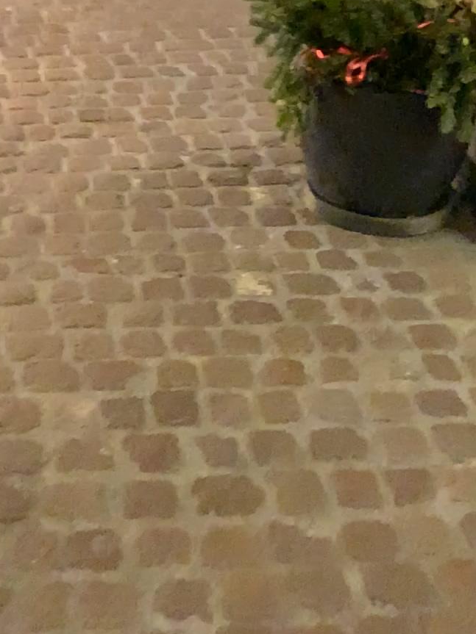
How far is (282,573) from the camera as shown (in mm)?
1753

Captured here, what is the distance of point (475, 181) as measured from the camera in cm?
292

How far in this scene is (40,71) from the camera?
3.57 m

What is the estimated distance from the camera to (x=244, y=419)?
208 centimetres

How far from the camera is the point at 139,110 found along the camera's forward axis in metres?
3.35

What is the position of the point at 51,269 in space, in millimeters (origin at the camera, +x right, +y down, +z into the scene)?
(-403, -102, 2511)

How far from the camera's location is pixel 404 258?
2.65 metres

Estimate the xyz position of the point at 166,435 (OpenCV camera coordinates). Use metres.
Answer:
(-0.12, 0.20, 2.02)

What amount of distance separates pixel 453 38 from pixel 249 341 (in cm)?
81

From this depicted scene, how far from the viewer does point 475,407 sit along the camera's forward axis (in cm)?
216

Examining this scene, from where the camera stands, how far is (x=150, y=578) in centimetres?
172

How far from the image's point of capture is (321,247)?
2673mm

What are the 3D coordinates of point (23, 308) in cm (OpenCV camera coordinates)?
(-44, -2, 236)
